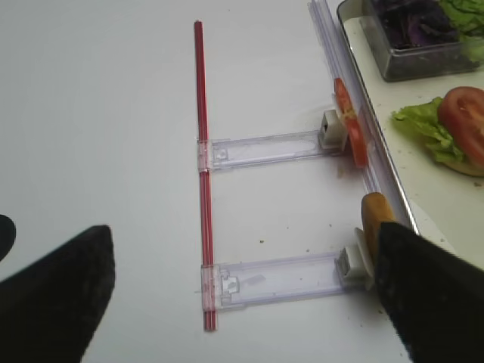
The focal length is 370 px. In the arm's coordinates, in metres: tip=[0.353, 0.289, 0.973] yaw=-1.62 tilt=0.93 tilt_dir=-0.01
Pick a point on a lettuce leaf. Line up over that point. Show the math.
Lettuce leaf: at (417, 121)
Where the gripper would land: (257, 336)
Error right in the picture ≈ 0.169 m
Error up in the picture ≈ 0.192 m
Picture right, in the arm's axes = (cos(yaw), sin(yaw)) = (cos(-1.62), sin(-1.62)) = (-0.049, -0.999)
Picture up, in the arm's axes = (-sin(yaw), cos(yaw)) = (0.999, -0.049)
Move = error right × picture right + error up × picture up = 0.169 × (-0.049, -0.999) + 0.192 × (0.999, -0.049) = (0.184, -0.178) m
Goal = tip + move = (0.353, 0.289) + (0.184, -0.178) = (0.537, 0.111) m
Length of the move = √(0.184² + (-0.178)²) = 0.256 m
Lined up before moving (within 0.02 m)? 0.256 ≥ 0.02, so no
